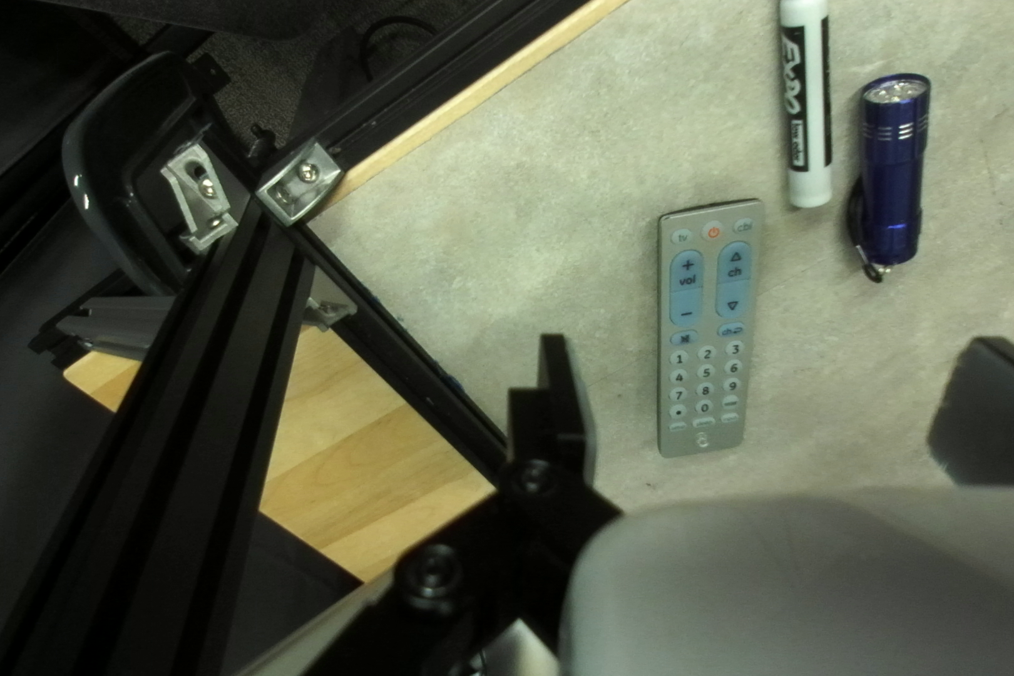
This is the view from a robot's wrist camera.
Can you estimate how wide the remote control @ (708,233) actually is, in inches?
1.9 inches, roughly.

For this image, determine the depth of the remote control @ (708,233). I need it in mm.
Roughly 307 millimetres from the viewpoint.

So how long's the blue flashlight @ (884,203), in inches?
Roughly 3.8 inches at its longest.

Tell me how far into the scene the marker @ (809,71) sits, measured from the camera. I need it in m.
Approximately 0.269 metres.

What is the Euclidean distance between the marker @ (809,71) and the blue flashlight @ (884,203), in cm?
Looks like 7.9 centimetres.

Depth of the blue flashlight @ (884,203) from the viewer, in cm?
It's 30.6 centimetres away.

